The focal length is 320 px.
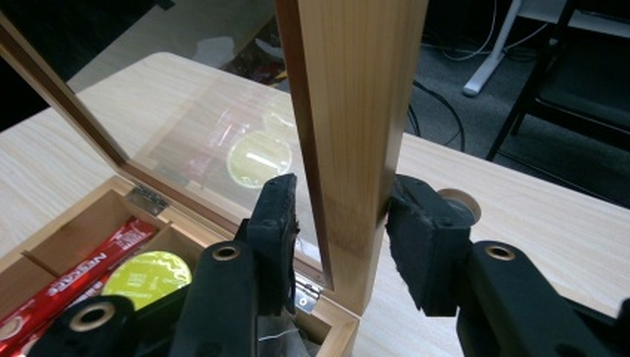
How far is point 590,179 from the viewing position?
3.859 feet

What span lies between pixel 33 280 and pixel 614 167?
166.2 cm

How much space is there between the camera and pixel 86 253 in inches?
10.26

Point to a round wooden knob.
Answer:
(461,204)

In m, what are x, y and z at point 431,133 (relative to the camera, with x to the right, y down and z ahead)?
(0.496, -0.190, 1.364)

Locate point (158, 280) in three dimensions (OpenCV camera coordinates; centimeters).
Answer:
(-10.0, 6.6, 20.6)

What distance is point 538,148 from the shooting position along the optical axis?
1287mm

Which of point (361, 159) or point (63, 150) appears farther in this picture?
point (63, 150)

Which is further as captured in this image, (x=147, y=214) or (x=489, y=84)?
(x=489, y=84)

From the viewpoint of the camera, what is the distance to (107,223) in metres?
0.266

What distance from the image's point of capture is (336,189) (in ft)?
0.260

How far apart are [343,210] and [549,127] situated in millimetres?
1641

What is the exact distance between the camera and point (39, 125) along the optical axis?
1.426 ft

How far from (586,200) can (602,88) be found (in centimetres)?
70.4

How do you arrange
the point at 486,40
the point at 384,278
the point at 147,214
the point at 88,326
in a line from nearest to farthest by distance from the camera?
the point at 88,326
the point at 147,214
the point at 384,278
the point at 486,40

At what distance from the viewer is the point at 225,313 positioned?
5.4cm

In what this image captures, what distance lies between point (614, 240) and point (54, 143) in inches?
24.91

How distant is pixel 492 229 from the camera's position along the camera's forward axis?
313 millimetres
